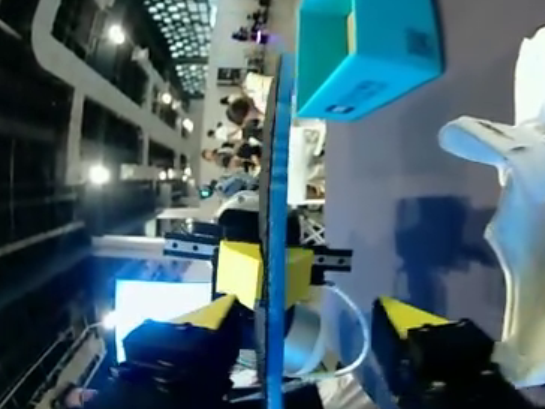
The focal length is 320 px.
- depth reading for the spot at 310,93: 2.3 ft
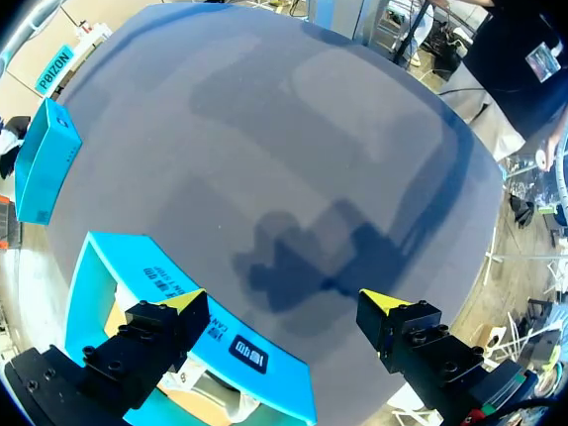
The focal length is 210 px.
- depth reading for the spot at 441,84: 4.0 ft
